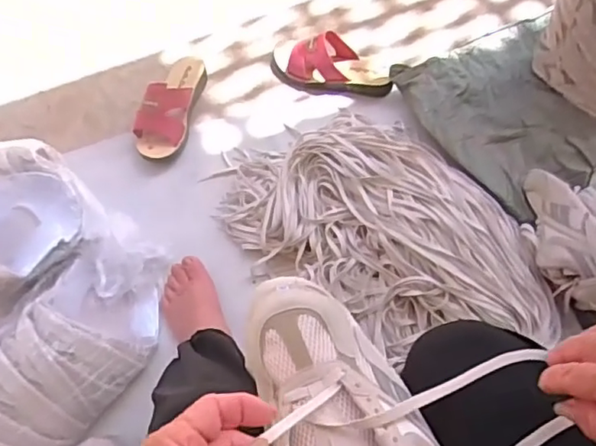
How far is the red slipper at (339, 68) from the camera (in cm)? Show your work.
Edge pixels: (271, 60), (388, 68)
Physical span across the line of sight ≈ 21.4 cm
Span in the image = √((388 − 271)² + (68 − 60)²) = 117 px
Focal length ≈ 580 px
Depth = focal length × physical span ÷ span in the image = 580 × 21.4 ÷ 117 = 106.1 cm
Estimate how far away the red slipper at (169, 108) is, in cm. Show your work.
Edge pixels: (185, 57), (150, 159)
Physical span across the line of sight ≈ 19.2 cm
Span in the image = √((185 − 150)² + (159 − 57)²) = 108 px
Depth = focal length × physical span ÷ span in the image = 580 × 19.2 ÷ 108 = 103.1 cm
